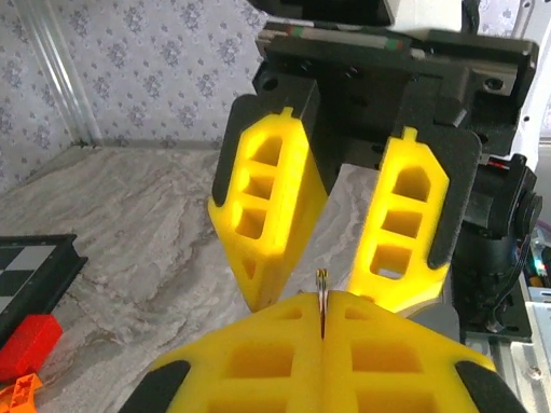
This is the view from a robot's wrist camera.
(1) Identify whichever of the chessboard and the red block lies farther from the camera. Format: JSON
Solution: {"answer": "chessboard"}
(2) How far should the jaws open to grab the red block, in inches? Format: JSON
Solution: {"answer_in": 1.6}
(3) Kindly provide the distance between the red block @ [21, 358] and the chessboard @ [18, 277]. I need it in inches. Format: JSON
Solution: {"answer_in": 4.4}
